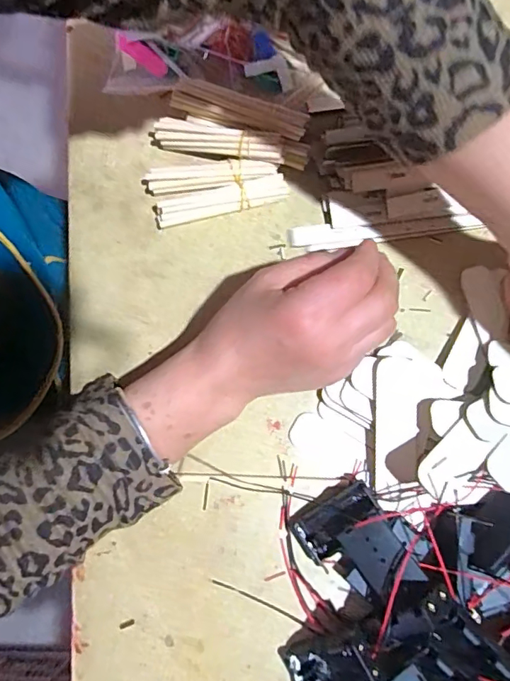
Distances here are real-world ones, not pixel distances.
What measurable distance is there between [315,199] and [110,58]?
20.8cm

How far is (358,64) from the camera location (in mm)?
236

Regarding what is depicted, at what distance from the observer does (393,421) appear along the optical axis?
0.341 m

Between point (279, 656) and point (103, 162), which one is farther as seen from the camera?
point (103, 162)

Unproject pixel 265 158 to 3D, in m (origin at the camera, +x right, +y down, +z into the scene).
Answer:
(0.008, -0.139, 0.365)

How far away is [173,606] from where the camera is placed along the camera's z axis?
1.082 ft

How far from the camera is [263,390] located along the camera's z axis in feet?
1.033

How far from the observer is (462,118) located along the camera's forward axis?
0.239m

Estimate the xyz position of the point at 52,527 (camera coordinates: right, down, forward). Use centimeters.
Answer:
(-12.1, 11.1, 28.6)

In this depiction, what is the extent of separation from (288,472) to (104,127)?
0.317 metres

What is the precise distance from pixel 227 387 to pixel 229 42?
11.08 inches

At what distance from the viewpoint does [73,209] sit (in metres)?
0.382

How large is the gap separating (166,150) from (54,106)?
40.29 inches

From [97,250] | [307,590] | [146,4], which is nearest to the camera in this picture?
[146,4]

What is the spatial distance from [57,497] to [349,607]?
0.207m

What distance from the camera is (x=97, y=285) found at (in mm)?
371

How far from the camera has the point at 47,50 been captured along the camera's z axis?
44.66 inches

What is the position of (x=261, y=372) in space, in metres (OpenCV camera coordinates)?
(0.004, 0.020, 0.299)

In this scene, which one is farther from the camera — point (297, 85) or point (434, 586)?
point (297, 85)

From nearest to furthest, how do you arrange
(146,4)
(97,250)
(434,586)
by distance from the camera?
(146,4) → (434,586) → (97,250)

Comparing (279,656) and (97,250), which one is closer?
(279,656)

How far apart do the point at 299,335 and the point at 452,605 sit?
191 mm

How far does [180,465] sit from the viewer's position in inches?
13.73
